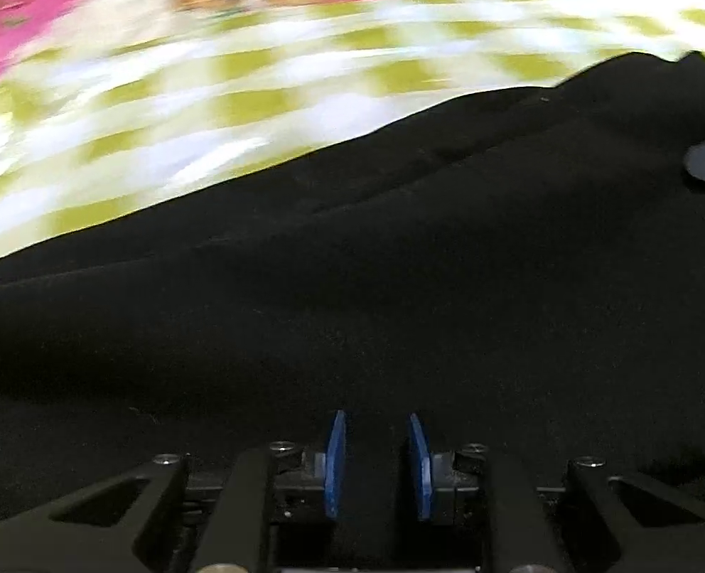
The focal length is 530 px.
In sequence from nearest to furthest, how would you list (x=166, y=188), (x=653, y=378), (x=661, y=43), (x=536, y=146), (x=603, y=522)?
(x=603, y=522), (x=653, y=378), (x=536, y=146), (x=166, y=188), (x=661, y=43)

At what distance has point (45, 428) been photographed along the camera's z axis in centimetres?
15.1

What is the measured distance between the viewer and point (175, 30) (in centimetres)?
56.7

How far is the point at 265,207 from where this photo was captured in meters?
0.22

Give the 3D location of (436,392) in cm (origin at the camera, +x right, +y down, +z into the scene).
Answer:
(2.5, 3.1, 15.6)

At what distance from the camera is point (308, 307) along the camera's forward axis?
17.4 centimetres

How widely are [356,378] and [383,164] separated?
0.378 ft

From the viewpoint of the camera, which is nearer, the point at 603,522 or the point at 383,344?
the point at 603,522

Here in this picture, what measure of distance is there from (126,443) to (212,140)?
0.22m

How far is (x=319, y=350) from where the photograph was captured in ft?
0.54

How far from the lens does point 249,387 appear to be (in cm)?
15.7

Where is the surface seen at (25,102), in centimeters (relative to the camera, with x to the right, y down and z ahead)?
(-28.7, -16.3, 38.5)

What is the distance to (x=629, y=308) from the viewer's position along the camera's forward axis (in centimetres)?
16.9

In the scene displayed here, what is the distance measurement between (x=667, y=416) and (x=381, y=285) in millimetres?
104

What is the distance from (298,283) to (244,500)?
0.346 ft

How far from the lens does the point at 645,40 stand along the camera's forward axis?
444 millimetres

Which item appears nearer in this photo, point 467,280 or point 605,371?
point 605,371

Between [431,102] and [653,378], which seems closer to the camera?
[653,378]

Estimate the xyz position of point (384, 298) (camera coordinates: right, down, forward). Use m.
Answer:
(0.010, 0.004, 0.176)

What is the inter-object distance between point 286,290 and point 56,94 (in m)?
0.38

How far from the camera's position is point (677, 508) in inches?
2.77

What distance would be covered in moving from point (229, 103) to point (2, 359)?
253 mm

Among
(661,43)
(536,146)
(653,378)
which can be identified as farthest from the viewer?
(661,43)
